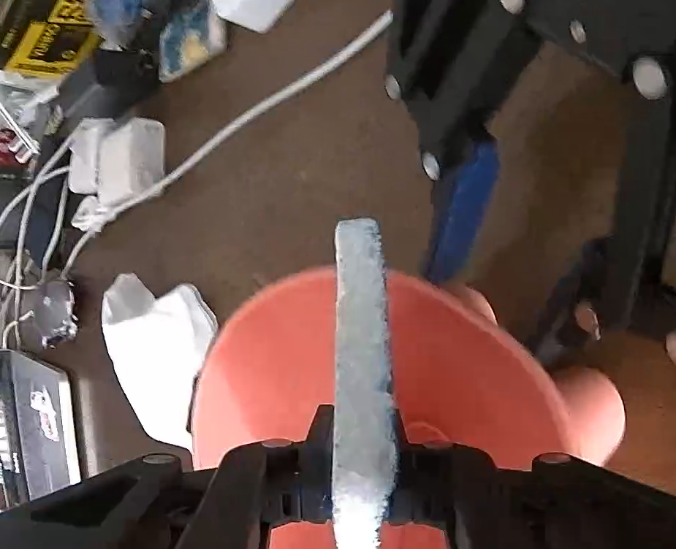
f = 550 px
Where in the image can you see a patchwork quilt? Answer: The camera can't see the patchwork quilt from here.
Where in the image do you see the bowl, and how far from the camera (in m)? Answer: (274, 376), 0.18 metres
